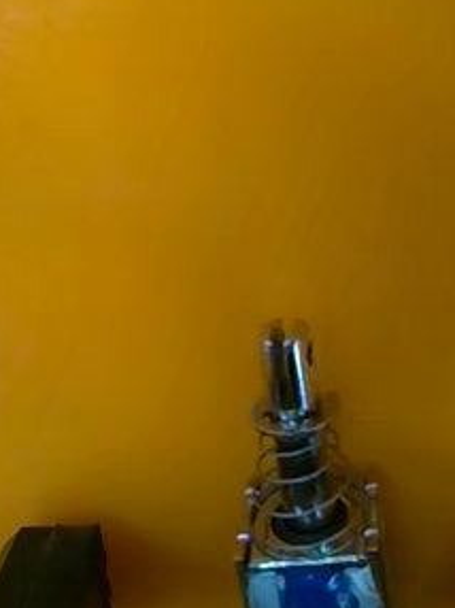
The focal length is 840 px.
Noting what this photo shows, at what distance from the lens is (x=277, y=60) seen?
8.1 cm

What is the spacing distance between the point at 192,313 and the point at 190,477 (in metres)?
0.022

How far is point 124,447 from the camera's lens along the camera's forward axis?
0.103 m

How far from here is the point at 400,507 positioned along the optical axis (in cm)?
10.5

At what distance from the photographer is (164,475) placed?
0.343ft

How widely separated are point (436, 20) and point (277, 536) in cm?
5.7

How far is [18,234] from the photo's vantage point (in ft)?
0.300

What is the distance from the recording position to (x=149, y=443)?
0.103 meters

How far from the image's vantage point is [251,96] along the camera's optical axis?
83 mm

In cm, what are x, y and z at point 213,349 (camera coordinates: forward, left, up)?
(9.6, 0.1, -0.5)

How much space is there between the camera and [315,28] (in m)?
0.079

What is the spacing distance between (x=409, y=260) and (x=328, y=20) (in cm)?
2.8

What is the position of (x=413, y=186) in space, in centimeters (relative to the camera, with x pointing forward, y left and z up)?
(8.6, -2.0, 1.2)

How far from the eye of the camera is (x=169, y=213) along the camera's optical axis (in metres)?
0.089

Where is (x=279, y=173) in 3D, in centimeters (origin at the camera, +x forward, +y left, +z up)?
(8.6, -0.5, 1.4)

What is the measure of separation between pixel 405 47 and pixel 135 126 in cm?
2.9

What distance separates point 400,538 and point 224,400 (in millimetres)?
29

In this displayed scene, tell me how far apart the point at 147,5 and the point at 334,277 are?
0.114 feet
